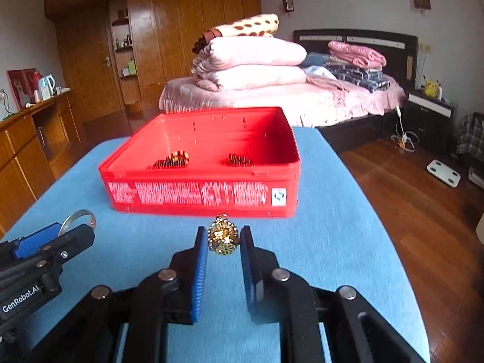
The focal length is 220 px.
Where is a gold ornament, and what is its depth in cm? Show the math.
Location: (223, 237)
Edge pixels: (223, 214), (223, 255)
Size in the image = 255 - 214 = 41 px
True size ≈ 2.5 cm
Depth = focal length · true size / size in the image = 220 · 2.5 / 41 = 13.4 cm
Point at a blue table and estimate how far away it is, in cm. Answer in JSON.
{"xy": [331, 239], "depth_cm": 20.5}
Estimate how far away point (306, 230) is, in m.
0.222
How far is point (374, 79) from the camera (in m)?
1.269
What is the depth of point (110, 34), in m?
2.741
